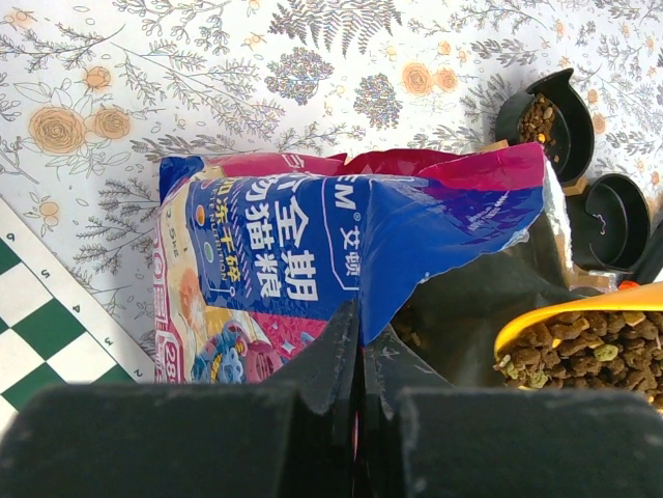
The range from the camera to pixel (13, 336) is 370mm.
The direct distance between pixel (247, 339) and pixel (13, 336) works out to 265mm.
In terms of distance to the camera, between pixel (618, 311) and pixel (579, 399) the larger belongs to pixel (618, 311).
The camera is separated from pixel (247, 339) by 213mm.
Along the camera's viewing axis, pixel (64, 474) is 31mm out.
